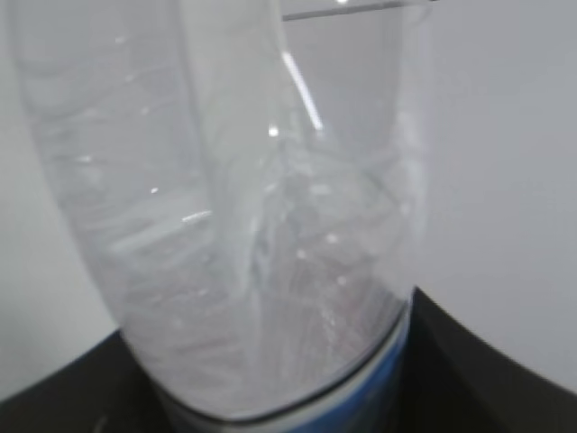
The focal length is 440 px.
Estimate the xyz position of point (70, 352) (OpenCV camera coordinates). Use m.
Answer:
(-0.128, 0.089, 0.260)

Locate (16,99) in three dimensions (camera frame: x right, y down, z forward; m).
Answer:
(-0.147, -0.054, 0.239)

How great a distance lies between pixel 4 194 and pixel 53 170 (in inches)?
1.03

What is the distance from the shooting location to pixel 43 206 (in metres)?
0.251

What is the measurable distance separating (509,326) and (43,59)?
0.302 m

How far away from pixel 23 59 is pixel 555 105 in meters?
0.296

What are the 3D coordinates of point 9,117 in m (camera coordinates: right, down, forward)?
(-0.147, -0.043, 0.233)

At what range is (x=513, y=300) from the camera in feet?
0.872

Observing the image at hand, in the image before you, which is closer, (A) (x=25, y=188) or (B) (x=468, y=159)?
(A) (x=25, y=188)

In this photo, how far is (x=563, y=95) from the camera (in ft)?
0.859

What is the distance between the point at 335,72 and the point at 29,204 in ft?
0.604

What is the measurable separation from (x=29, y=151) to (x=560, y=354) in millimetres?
327

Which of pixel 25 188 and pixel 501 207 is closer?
pixel 25 188

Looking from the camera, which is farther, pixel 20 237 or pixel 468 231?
pixel 468 231

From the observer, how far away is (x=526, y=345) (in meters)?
0.267

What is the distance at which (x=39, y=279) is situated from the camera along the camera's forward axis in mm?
243

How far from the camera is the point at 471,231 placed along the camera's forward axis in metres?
0.268

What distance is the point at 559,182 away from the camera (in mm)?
262

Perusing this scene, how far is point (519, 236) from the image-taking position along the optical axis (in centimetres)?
26.5

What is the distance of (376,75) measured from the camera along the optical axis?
0.843ft

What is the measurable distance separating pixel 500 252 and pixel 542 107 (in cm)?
8.9
